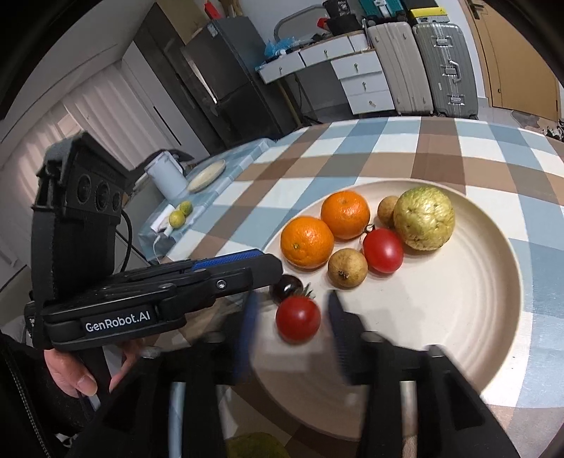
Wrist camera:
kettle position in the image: (166, 176)
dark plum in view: True
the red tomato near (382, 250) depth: 13.8cm
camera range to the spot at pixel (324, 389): 11.1cm
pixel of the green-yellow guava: (423, 218)
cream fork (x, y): Cream fork not found
